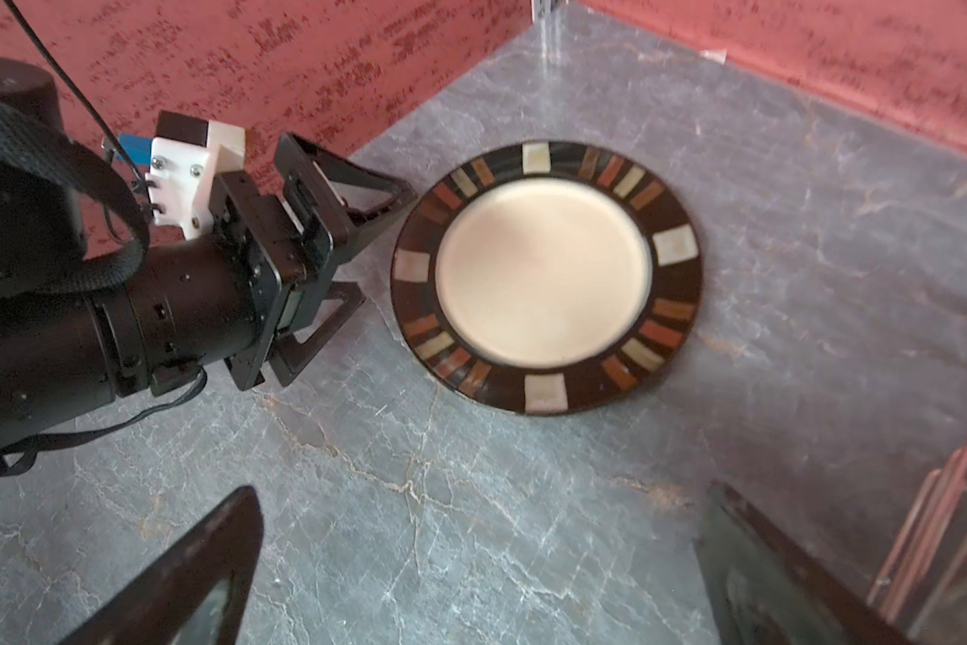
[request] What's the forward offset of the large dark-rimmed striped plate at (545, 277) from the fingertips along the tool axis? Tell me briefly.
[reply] 231 millimeters or so.
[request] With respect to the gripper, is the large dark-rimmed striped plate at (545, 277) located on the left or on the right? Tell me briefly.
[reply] Looks like right.
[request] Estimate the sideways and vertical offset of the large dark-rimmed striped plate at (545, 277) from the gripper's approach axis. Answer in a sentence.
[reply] The gripper should go 57 millimeters to the right and 77 millimeters down.
